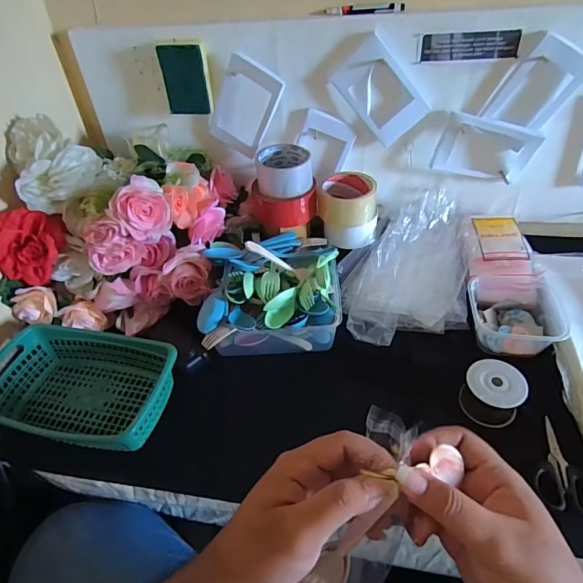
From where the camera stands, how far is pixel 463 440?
285 millimetres

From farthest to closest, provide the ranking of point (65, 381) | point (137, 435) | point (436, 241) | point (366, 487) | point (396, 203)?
point (396, 203)
point (436, 241)
point (65, 381)
point (137, 435)
point (366, 487)

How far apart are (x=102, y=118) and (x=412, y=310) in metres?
0.636

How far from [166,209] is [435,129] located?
1.424 ft

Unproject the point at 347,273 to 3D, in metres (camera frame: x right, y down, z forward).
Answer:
(0.088, -0.029, 0.665)

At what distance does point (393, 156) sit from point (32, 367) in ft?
2.165

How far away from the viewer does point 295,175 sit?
64.6cm

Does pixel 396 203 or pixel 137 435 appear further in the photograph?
pixel 396 203

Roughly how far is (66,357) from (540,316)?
0.711m

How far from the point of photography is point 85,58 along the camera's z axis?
688 mm

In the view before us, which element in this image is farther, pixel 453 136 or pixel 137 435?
pixel 453 136

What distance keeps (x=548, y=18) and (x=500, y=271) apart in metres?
0.346

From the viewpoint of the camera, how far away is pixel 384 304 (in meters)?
0.636

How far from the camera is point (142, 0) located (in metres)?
0.682

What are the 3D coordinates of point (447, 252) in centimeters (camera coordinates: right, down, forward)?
(25.2, -6.4, 67.6)

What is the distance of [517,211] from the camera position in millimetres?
736

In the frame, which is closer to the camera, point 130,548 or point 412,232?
point 130,548

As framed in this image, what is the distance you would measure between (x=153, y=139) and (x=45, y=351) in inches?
14.58

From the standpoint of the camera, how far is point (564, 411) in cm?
51.2

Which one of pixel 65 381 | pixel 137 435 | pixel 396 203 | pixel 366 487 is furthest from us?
pixel 396 203

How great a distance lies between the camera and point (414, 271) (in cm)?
66.0

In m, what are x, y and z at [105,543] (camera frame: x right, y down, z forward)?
(-0.232, 0.315, 0.522)

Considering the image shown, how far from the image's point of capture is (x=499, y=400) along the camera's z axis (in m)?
0.491
